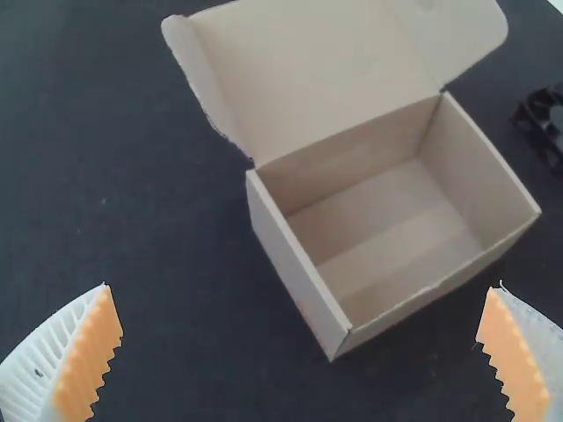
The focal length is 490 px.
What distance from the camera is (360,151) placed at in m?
0.376

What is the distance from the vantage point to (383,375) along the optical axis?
0.346 metres

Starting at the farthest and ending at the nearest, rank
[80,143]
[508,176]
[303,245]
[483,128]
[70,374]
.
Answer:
[483,128]
[80,143]
[303,245]
[508,176]
[70,374]

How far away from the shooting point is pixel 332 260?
38.7cm

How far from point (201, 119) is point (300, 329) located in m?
0.221

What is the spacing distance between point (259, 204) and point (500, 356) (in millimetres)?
234

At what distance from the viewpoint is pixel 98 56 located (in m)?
0.489

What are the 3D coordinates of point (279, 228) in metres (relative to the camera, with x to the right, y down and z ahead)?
(-0.015, 0.005, 0.301)

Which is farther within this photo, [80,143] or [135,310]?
[80,143]

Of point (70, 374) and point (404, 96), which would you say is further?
point (404, 96)

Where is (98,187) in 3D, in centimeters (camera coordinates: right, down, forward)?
(-18.7, -2.9, 40.8)

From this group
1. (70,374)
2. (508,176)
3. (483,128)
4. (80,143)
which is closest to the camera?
(70,374)

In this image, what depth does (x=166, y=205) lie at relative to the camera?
403 mm

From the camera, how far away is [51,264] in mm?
370

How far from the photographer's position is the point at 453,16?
325mm

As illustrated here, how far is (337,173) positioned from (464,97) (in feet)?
0.660

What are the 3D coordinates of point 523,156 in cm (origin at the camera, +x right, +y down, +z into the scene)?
(22.9, -6.6, 45.4)

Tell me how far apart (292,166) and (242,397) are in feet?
0.564

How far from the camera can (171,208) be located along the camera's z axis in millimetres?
402

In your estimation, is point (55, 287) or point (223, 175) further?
point (223, 175)

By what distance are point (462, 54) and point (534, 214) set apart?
0.429ft

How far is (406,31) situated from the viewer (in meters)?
0.359

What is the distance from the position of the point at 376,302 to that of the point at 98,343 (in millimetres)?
286
